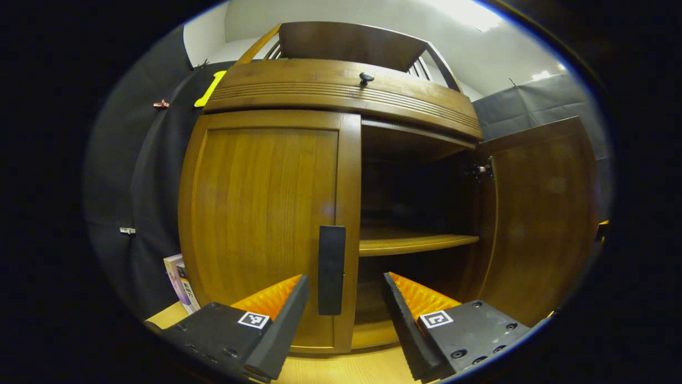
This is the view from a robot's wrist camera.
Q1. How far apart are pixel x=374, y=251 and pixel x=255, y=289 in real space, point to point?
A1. 19.4 cm.

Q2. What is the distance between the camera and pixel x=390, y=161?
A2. 54.0 cm.

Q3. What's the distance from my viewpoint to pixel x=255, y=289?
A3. 20.2 cm.

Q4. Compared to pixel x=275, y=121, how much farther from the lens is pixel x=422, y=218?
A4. 27.9 cm.

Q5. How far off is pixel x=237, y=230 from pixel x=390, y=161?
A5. 47.9 cm.

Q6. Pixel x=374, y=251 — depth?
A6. 25.1 cm.

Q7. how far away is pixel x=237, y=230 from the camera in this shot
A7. 20.8 cm.

